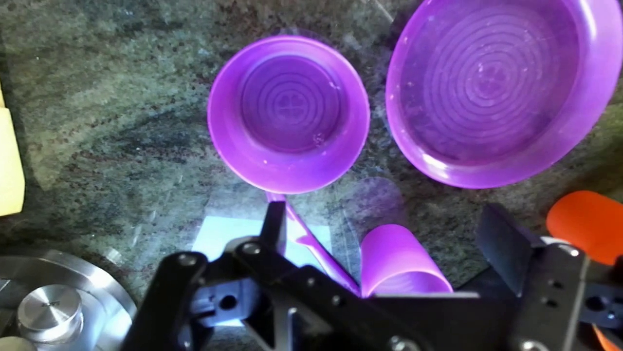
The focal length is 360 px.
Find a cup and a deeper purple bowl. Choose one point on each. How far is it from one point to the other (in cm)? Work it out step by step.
Cup: at (401, 272), depth ~ 28.0 cm
Deeper purple bowl: at (288, 107), depth ~ 30.3 cm
Offset in the image plane ~ 16.1 cm
Depth offset = 30.3 - 28.0 = 2.3 cm
Straight-line distance = sqrt(offset in the image plane**2 + depth offset**2) = sqrt(16.1**2 + 2.3**2) = 16.3 cm
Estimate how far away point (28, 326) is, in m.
0.287
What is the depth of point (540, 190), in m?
0.351
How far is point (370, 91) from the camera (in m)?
0.303
